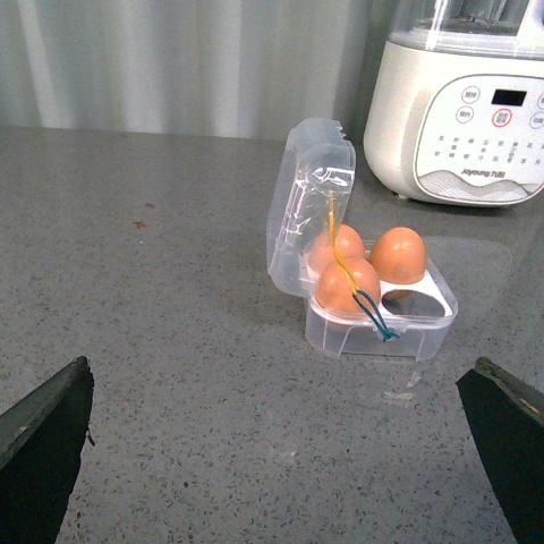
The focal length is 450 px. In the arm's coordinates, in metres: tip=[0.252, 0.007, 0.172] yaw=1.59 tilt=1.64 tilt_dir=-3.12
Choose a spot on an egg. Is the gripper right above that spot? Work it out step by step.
Egg: pixel (348, 243)
Where the gripper would land: below the image
Gap right in the image ≈ 0.073 m
Gap up in the image ≈ 0.221 m
Image right, in the arm's axes = (cos(yaw), sin(yaw)) = (cos(1.59), sin(1.59)) = (-0.019, 1.000)
Image up, in the arm's axes = (-sin(yaw), cos(yaw)) = (-1.000, -0.019)
Move = gap right × image right + gap up × image up = 0.073 × (-0.019, 1.000) + 0.221 × (-1.000, -0.019) = (-0.222, 0.069) m
Target = tip + move = (0.252, 0.007) + (-0.222, 0.069) = (0.030, 0.076) m
Distance to move = √((-0.222)² + 0.069²) = 0.232 m
Lined up (within 0.02 m)? 0.232 ≥ 0.02, so no
